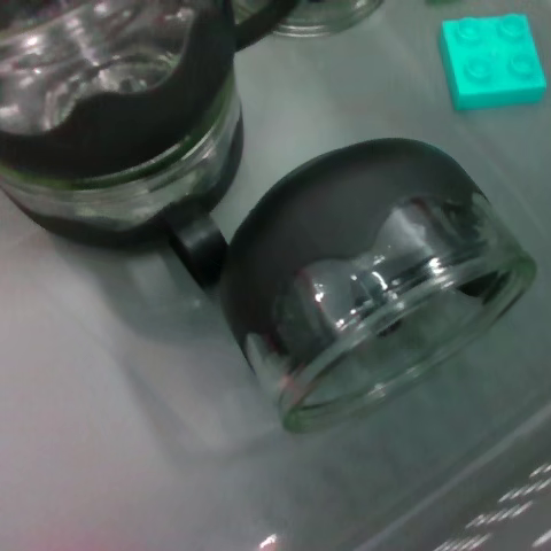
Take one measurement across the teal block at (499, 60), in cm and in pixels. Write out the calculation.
True span ~ 3.2 cm
Endpoints: (445, 66), (537, 56)
Apparent span = sqrt((537 - 445)**2 + (66 - 56)**2) = 93 px
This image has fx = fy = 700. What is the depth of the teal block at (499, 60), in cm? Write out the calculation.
Distance from the camera = focal length * true span / apparent span = 700 * 3.2 / 93 = 24.1 cm
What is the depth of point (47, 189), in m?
0.167
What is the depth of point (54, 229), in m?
0.193
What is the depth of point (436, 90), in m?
0.246
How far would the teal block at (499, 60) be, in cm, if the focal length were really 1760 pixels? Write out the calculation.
Distance from the camera = focal length * true span / apparent span = 1760 * 3.2 / 93 = 60.6 cm
